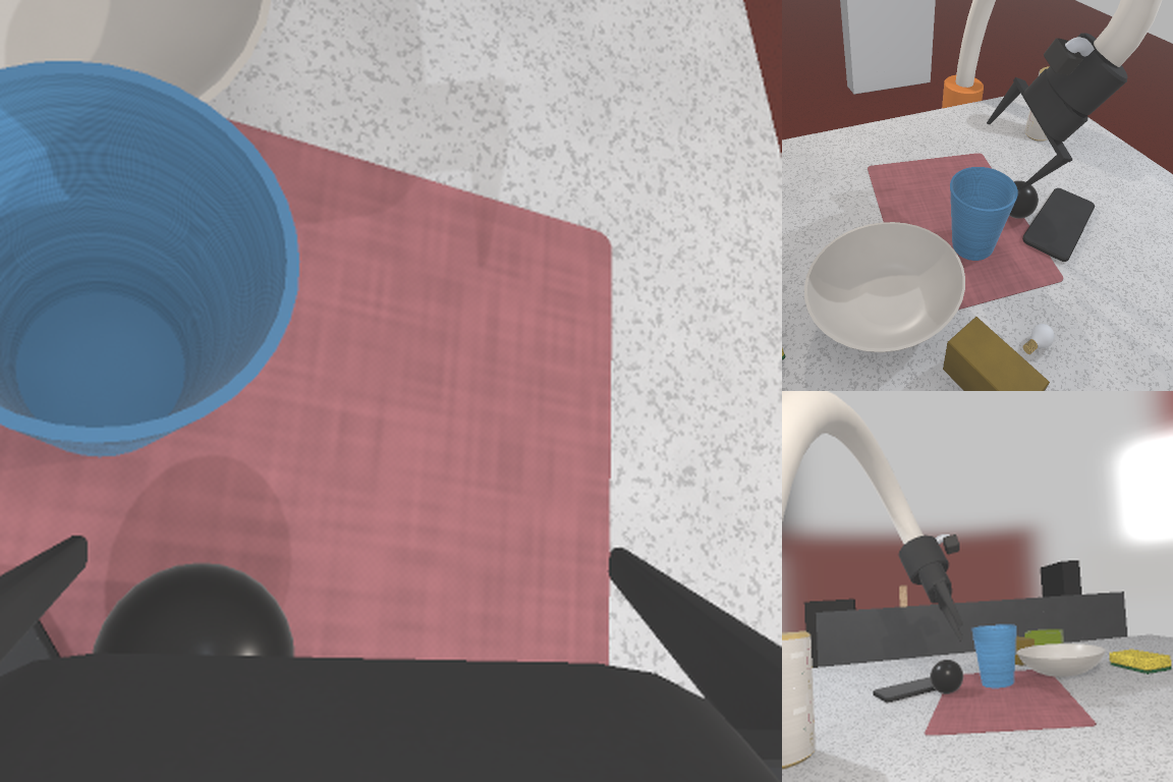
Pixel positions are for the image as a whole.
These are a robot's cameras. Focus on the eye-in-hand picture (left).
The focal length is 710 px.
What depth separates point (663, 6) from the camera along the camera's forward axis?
1.274ft

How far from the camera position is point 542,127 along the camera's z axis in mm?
337

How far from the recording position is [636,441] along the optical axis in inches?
12.36

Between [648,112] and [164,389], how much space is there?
0.281 metres

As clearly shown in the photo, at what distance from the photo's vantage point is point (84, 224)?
20.1 cm

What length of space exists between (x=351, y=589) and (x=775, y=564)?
0.201 m

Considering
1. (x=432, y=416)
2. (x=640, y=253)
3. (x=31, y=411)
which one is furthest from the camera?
(x=640, y=253)

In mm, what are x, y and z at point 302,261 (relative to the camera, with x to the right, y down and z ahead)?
(-34, -50, 274)

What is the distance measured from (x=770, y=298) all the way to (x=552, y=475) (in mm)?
166

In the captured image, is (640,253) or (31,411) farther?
(640,253)

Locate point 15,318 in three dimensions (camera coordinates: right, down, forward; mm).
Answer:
(-116, -22, 215)

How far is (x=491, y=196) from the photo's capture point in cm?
31.6

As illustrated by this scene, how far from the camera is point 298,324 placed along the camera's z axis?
10.51 inches

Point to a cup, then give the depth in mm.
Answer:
[80, 253], 214 mm

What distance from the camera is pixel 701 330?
343 mm

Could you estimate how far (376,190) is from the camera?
293 millimetres

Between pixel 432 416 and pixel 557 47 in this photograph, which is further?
pixel 557 47

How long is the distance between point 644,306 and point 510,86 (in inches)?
4.75
